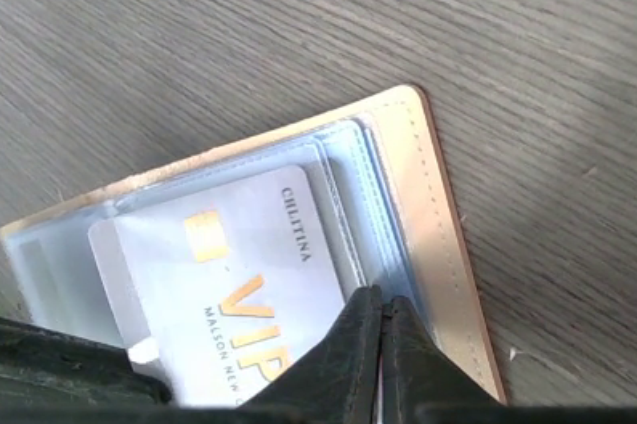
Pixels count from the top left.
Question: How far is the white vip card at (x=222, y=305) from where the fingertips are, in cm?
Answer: 3.8

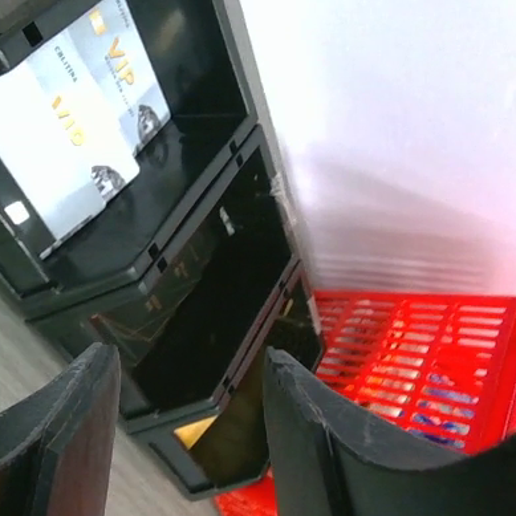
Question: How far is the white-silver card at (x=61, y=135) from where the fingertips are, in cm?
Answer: 16.3

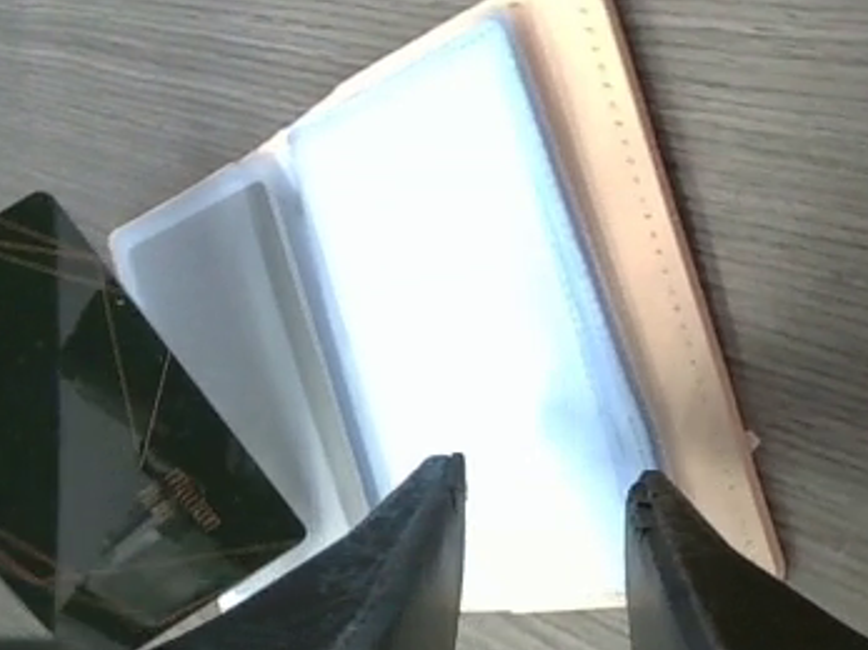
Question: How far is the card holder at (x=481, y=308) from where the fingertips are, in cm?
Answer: 3.6

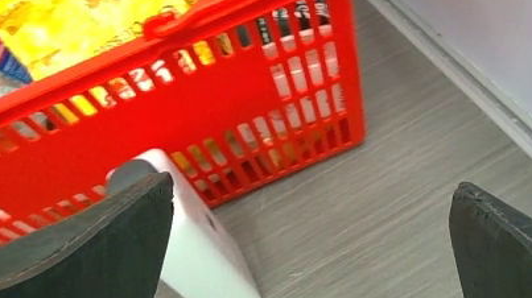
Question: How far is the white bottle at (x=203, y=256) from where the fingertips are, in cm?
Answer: 24.2

